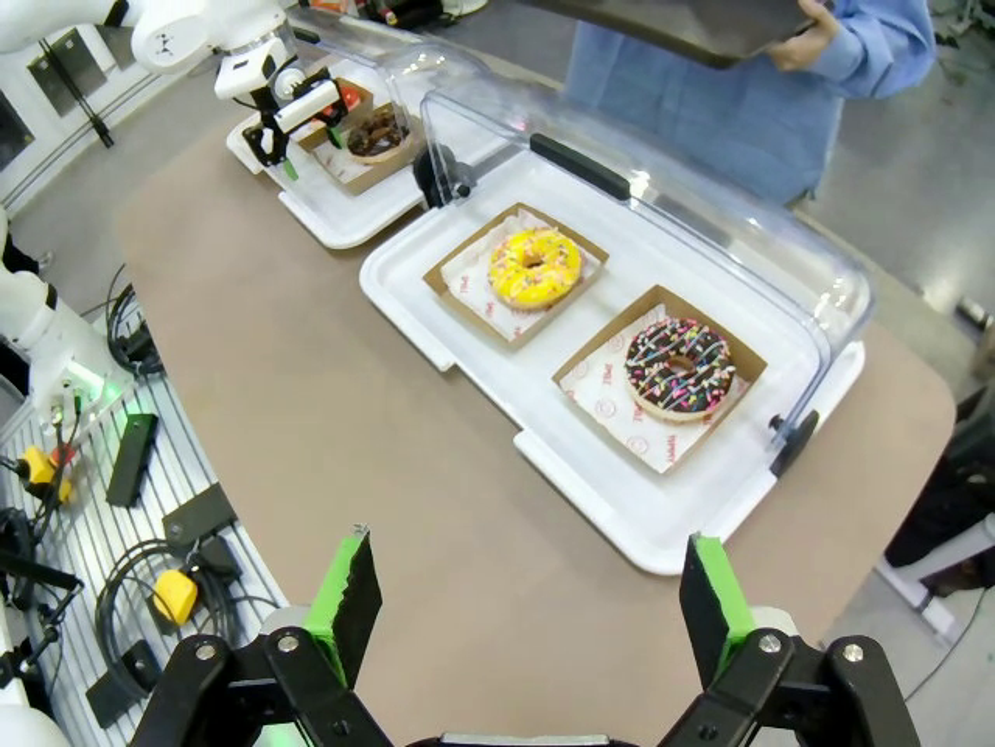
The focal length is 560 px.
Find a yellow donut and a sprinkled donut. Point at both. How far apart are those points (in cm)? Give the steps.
Yellow donut: pixel (537, 265), depth: about 55.2 cm
Sprinkled donut: pixel (678, 366), depth: about 45.7 cm
Difference in the image plane: about 15.3 cm
Depth difference = 55.2 - 45.7 = 9.5 cm
Straight-line distance = sqrt(difference in the image plane^2 + depth difference^2) = sqrt(15.3^2 + 9.5^2) = 18.0 cm
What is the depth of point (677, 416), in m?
0.446
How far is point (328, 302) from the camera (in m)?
0.612
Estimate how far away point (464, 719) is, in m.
0.385
